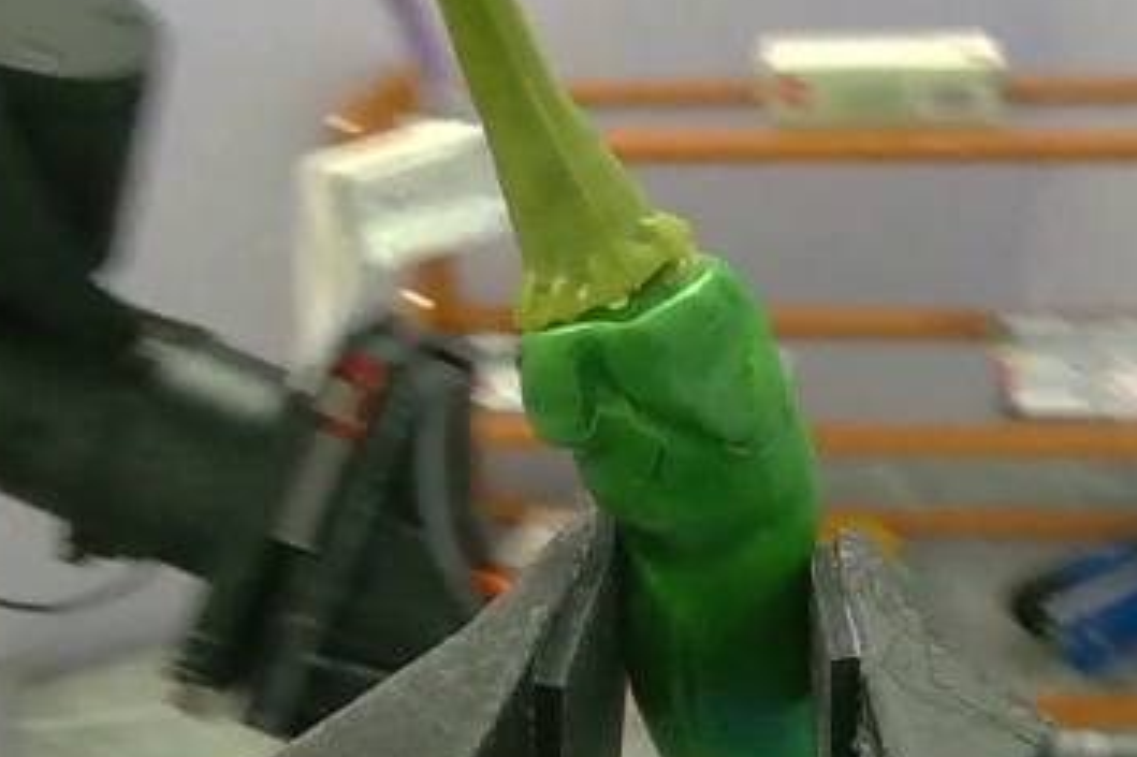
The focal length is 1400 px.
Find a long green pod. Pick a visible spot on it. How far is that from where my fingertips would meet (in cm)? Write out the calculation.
Where the fingertips would meet: at (725, 556), depth ≈ 14.9 cm
Long green pod: at (655, 378), depth ≈ 12.1 cm
Forward = object depth − fingertip depth = 12.1 − 14.9 = -2.8 cm
Right of the fingertips ≈ -0.5 cm
Down from the fingertips ≈ -1.9 cm
Distance = √(forward² + right² + down²) = √((-2.8)² + (-0.5)² + (-1.9)²) = 3.4 cm
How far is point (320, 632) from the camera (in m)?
0.338
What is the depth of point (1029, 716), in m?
0.086
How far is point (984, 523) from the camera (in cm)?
84.6
